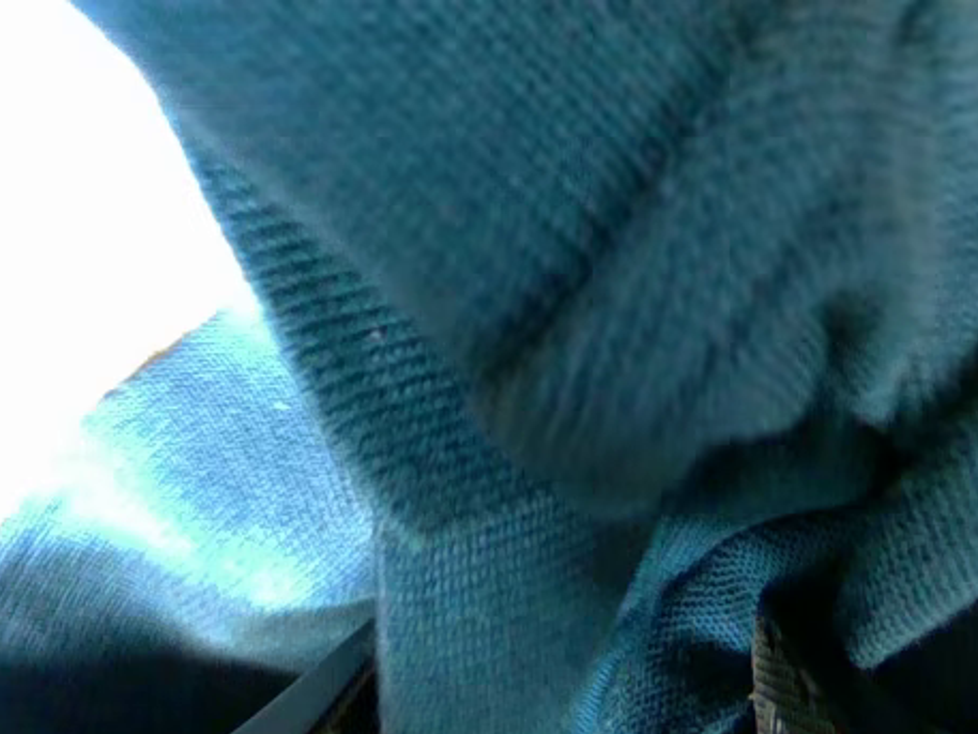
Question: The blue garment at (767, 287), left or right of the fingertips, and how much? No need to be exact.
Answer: right: 20 mm

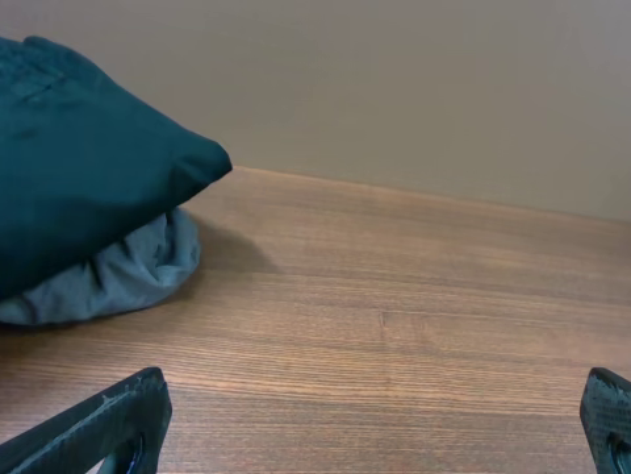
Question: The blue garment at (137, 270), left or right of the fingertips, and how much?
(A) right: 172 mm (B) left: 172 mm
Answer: B

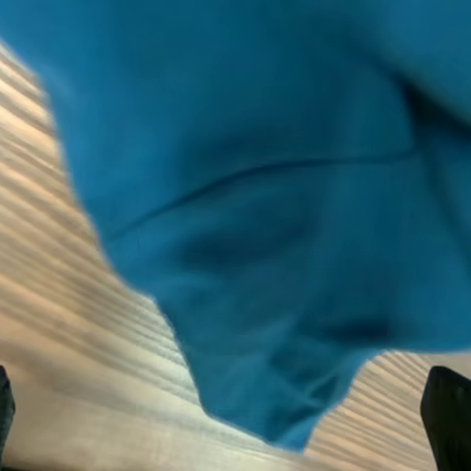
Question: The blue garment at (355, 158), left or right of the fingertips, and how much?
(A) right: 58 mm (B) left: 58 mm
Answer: A

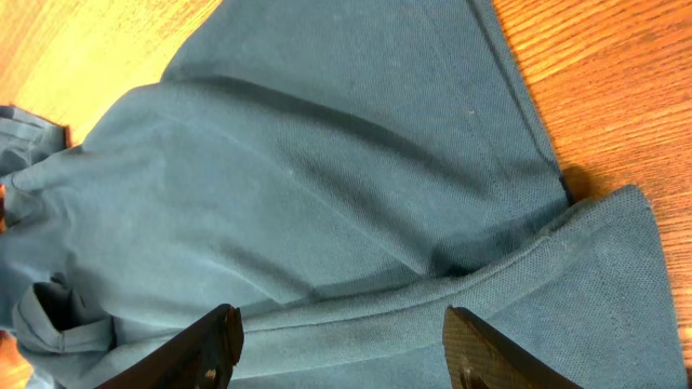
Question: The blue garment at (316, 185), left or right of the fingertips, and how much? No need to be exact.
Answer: left: 18 mm

